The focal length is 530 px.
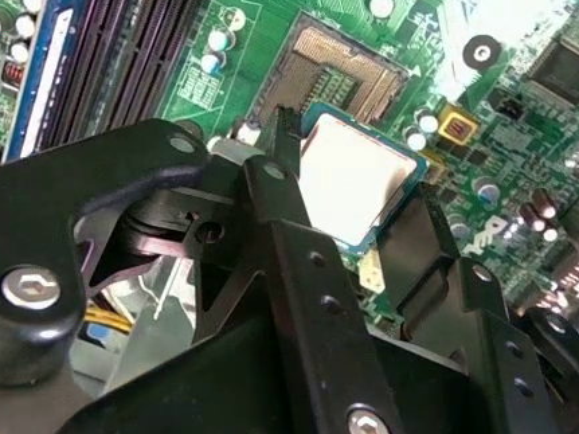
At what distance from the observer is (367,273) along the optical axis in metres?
0.21

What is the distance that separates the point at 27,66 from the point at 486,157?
0.15 m

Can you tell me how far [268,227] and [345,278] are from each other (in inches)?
0.64

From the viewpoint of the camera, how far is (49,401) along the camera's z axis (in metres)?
0.06

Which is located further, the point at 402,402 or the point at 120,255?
the point at 120,255

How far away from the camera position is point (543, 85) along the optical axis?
17.5cm

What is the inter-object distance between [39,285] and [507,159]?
171 mm

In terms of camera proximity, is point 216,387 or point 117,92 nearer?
point 216,387

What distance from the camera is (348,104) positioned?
182 mm

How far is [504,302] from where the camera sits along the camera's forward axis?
115 millimetres

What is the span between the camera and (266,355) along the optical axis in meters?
0.07

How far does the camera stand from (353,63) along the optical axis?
174mm

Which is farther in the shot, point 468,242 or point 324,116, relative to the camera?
point 468,242

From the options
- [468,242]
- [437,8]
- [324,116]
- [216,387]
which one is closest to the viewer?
[216,387]

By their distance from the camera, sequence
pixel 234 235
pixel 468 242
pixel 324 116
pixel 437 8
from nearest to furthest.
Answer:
pixel 234 235 < pixel 324 116 < pixel 437 8 < pixel 468 242

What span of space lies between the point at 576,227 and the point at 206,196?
0.15m

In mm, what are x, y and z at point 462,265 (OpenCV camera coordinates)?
(40, 11, 123)

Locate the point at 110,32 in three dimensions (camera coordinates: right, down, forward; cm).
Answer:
(-5.7, -5.9, 17.1)

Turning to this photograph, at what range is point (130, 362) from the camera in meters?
0.18

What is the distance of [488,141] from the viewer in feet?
0.62

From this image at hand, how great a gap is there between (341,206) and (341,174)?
10 mm

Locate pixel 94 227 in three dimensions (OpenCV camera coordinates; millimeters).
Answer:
(-31, 2, 87)

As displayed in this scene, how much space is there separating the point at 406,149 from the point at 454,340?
6.1 centimetres
